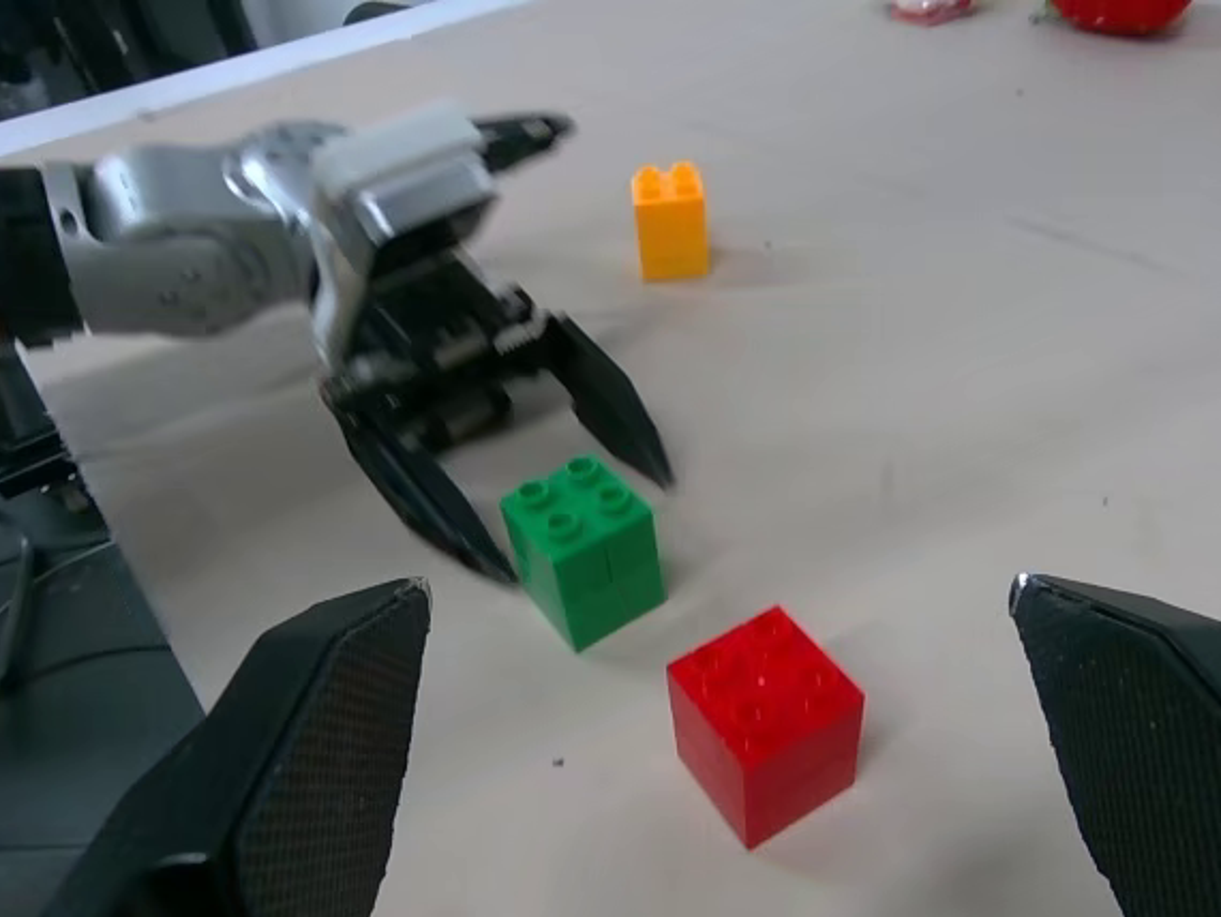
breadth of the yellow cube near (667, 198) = 2.9 cm
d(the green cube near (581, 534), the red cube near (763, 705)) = 6.8 cm
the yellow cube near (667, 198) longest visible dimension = 4.8 cm
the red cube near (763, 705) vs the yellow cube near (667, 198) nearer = the red cube
